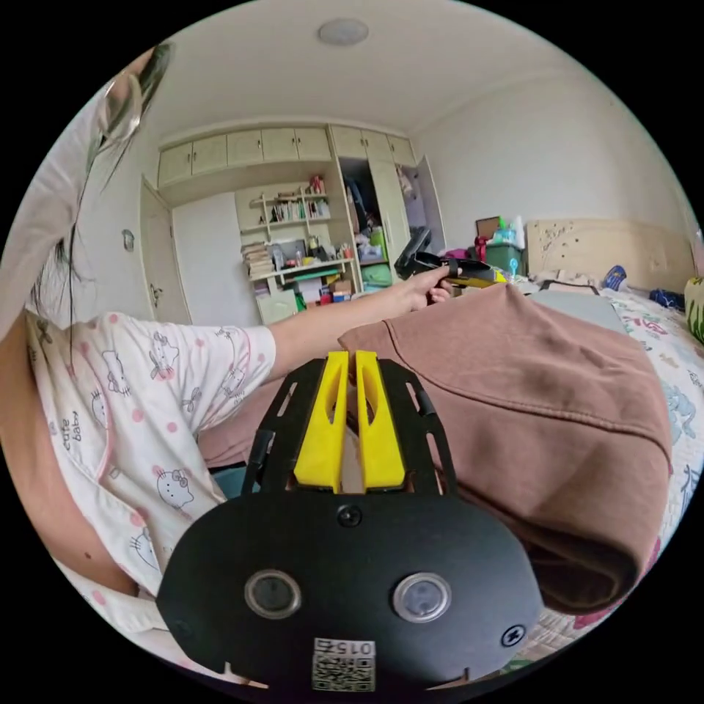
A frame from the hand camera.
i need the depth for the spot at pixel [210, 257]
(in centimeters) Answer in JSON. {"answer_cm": 280.4}
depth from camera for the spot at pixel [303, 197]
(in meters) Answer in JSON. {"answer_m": 2.969}
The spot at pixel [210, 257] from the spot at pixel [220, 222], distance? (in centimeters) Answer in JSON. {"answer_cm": 64.6}
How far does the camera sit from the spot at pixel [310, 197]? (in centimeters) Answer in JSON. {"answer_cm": 302.8}
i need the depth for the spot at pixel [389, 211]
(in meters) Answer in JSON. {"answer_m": 3.041}
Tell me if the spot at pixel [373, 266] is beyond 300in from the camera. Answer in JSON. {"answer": false}
